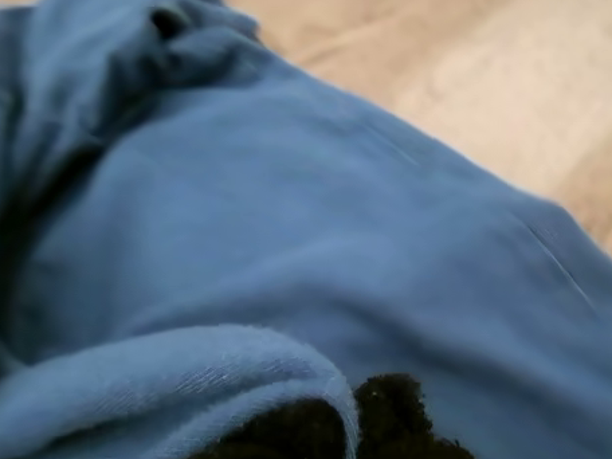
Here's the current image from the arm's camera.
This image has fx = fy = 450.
[request] Find the T-shirt and give the pixel.
[reply] (321, 243)
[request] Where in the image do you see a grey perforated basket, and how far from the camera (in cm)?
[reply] There isn't a grey perforated basket in this view.
